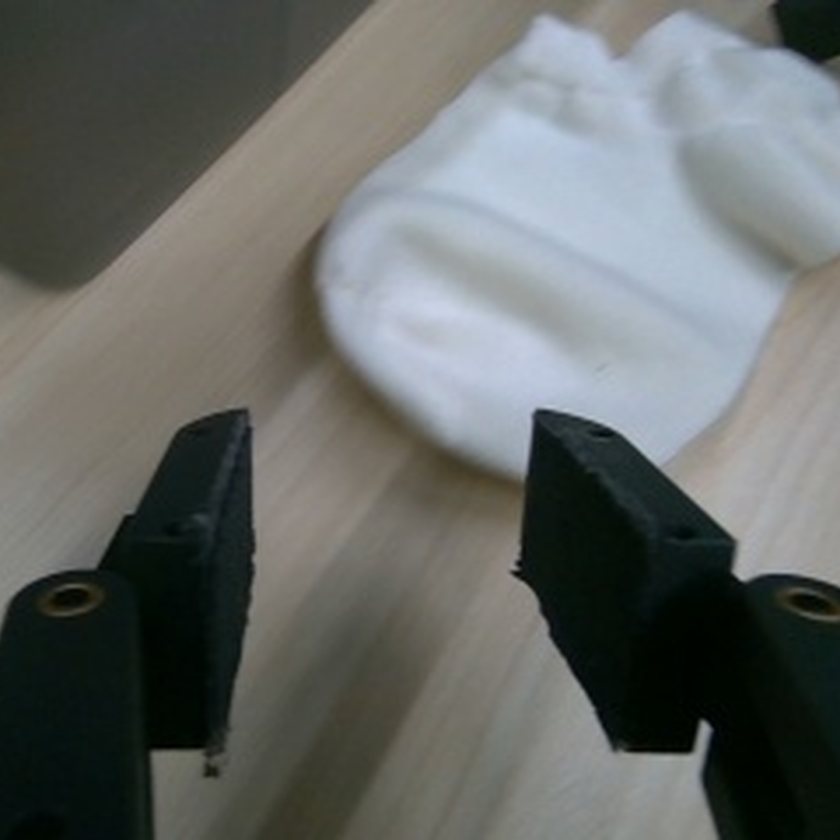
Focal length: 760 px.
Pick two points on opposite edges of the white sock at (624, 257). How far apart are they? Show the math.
True size ≈ 8.7 cm
Opposite edges: (464, 96), (743, 376)
Apparent size = √((743 - 464)² + (376 - 96)²) = 395 px
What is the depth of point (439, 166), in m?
0.158
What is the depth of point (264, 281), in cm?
15.5
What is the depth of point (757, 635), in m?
0.063
